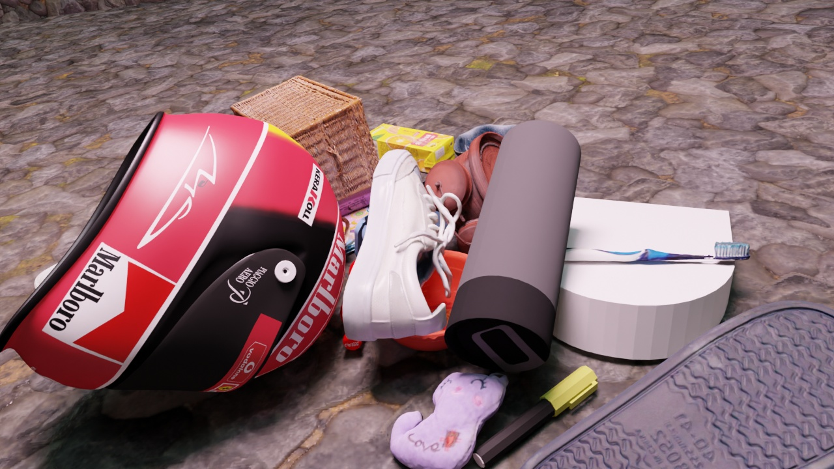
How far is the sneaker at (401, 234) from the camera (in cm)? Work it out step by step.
Opposite edges: (404, 150), (379, 339)
Physical size across the view ≈ 18.3 cm
Size in the image = √((404 - 379)² + (339 - 150)²) = 191 px
Focal length ≈ 600 px
Depth = focal length × physical size / size in the image = 600 × 18.3 / 191 = 57.5 cm
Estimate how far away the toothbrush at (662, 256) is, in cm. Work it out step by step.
Opposite edges: (565, 254), (749, 250)
Physical size across the view ≈ 17.3 cm
Size in the image = √((749 - 565)² + (254 - 250)²) = 184 px
Depth = focal length × physical size / size in the image = 600 × 17.3 / 184 = 56.4 cm
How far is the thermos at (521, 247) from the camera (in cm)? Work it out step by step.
Opposite edges: (560, 125), (489, 369)
Physical size across the view ≈ 22.8 cm
Size in the image = √((560 - 489)² + (369 - 125)²) = 254 px
Depth = focal length × physical size / size in the image = 600 × 22.8 / 254 = 53.9 cm
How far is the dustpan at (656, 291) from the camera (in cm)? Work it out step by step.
Opposite edges: (561, 278), (732, 278)
Physical size across the view ≈ 17.7 cm
Size in the image = 732 - 561 = 171 px
Depth = focal length × physical size / size in the image = 600 × 17.7 / 171 = 62.1 cm
